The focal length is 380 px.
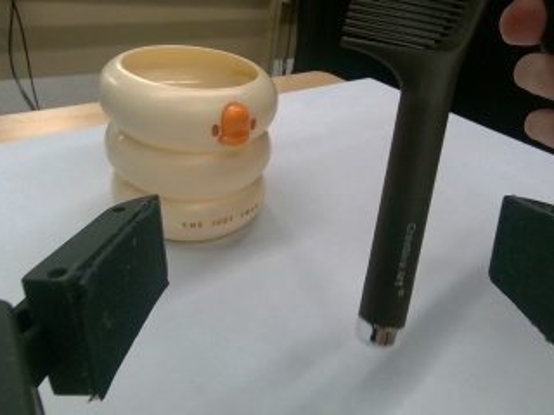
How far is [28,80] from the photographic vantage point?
127.5cm

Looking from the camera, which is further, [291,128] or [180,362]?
[291,128]

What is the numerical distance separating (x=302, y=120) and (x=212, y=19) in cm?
125.9

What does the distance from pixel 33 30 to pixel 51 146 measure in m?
1.188

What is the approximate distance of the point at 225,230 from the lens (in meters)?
0.237

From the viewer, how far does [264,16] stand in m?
1.569

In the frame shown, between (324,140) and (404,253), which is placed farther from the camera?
(324,140)

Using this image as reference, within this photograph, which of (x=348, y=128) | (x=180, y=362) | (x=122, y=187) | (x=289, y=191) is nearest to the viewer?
(x=180, y=362)

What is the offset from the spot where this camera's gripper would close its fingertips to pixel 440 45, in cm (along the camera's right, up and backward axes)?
(3.9, 5.9, -0.7)

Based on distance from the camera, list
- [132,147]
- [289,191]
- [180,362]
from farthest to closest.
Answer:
[289,191], [132,147], [180,362]

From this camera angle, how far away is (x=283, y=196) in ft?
0.962

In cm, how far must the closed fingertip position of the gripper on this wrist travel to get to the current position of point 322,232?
15.3

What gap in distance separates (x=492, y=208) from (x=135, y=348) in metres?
0.297

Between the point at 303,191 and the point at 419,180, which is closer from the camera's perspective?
the point at 419,180

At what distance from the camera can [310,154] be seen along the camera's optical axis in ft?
1.166

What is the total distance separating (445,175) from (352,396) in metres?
0.253

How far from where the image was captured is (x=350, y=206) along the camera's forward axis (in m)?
0.295

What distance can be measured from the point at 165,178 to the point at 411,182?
0.133 meters

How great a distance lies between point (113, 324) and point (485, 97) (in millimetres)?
708

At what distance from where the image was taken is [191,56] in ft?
0.815

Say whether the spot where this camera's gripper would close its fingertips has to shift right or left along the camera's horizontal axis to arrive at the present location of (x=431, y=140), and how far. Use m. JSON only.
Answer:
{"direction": "right", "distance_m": 0.040}

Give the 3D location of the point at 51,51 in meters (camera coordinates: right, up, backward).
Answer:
(-0.750, 0.522, -1.257)

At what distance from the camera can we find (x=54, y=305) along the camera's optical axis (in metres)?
0.063

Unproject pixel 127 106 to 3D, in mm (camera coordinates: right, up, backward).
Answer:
(-75, 51, -191)

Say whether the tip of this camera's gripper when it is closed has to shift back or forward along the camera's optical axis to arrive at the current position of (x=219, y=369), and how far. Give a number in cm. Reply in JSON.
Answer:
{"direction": "forward", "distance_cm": 6.2}

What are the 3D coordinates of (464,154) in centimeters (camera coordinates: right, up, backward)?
(20.3, 5.7, -39.7)

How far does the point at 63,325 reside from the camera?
64mm
